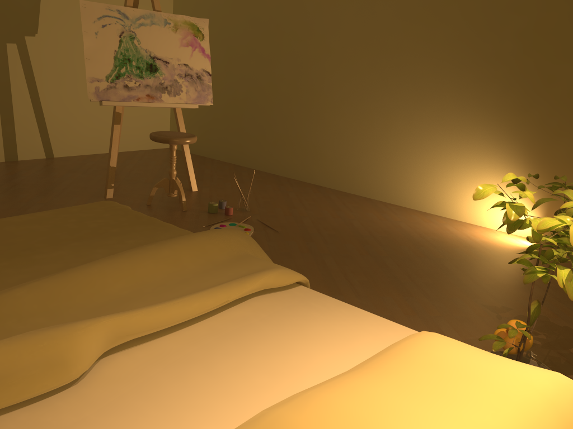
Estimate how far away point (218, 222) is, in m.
3.541
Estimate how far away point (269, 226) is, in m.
3.574
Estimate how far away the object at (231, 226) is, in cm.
340.0
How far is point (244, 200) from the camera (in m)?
3.840
